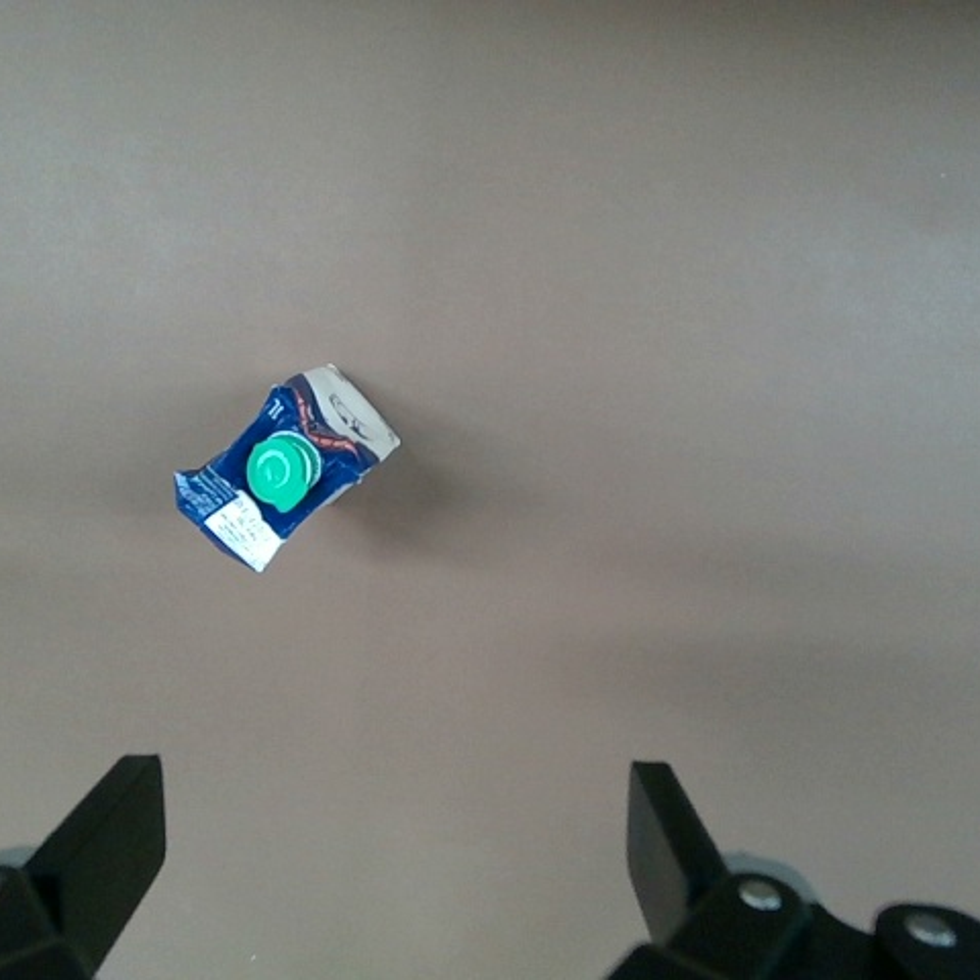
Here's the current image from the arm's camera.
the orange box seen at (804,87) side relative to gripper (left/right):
Not in frame
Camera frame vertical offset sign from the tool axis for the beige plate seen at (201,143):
No beige plate in this image
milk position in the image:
(286,474)
